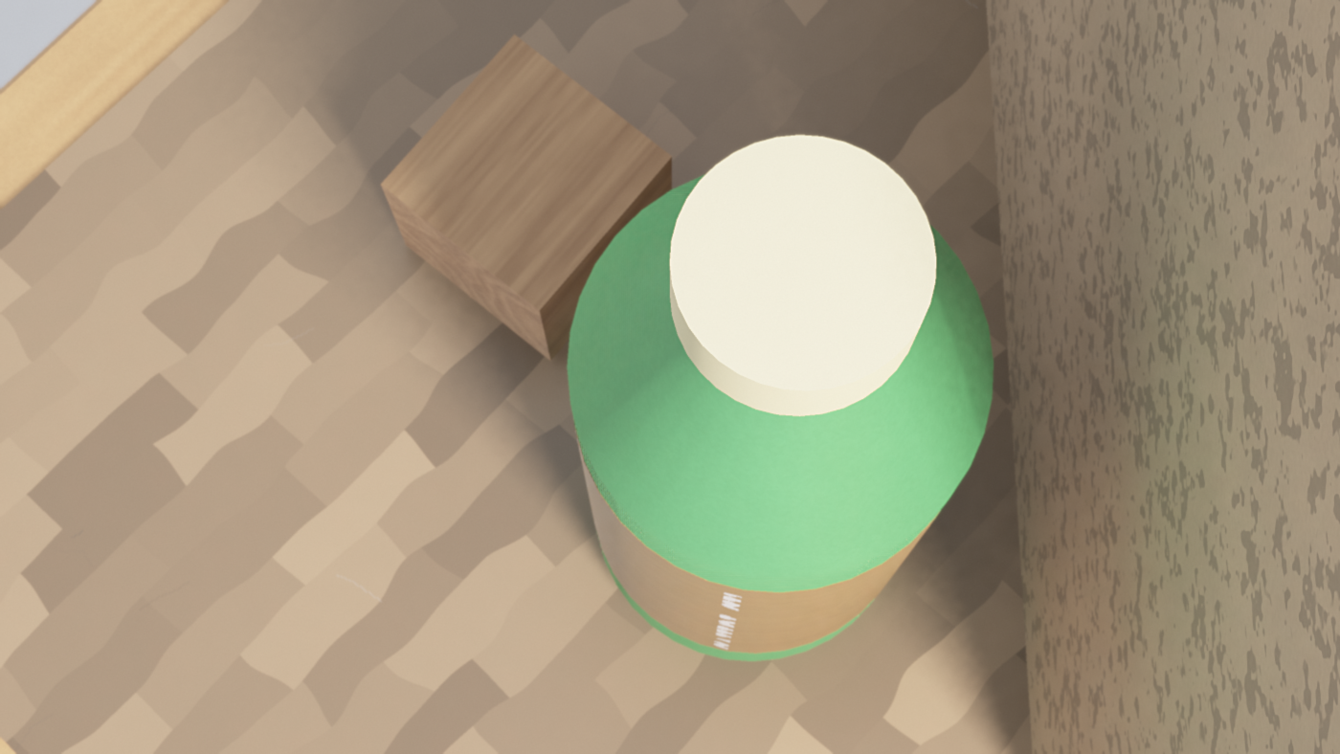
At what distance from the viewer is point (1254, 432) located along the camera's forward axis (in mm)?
235

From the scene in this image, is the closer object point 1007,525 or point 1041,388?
point 1041,388

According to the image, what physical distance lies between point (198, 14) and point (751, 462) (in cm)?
20.6

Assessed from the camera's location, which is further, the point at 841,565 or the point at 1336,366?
the point at 841,565

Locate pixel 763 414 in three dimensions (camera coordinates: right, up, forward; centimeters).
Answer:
(1.1, -0.5, 25.2)

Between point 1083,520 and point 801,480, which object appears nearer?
point 801,480

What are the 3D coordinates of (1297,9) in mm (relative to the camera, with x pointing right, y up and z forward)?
(65, 38, 216)

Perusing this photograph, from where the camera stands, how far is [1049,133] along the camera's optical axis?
353 millimetres

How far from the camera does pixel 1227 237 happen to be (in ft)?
0.803

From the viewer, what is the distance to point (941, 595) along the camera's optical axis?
389 millimetres

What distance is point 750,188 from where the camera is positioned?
23.8 cm

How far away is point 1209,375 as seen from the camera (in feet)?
0.833

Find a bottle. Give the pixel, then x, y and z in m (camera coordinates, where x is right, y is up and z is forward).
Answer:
[774,395], at (0.012, -0.002, 0.237)

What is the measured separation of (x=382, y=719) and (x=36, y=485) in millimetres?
79

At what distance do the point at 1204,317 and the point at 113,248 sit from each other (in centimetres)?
22.8

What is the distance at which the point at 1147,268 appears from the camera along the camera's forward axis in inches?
11.22

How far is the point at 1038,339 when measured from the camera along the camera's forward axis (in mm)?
367

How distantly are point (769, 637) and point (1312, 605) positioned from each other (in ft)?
0.468
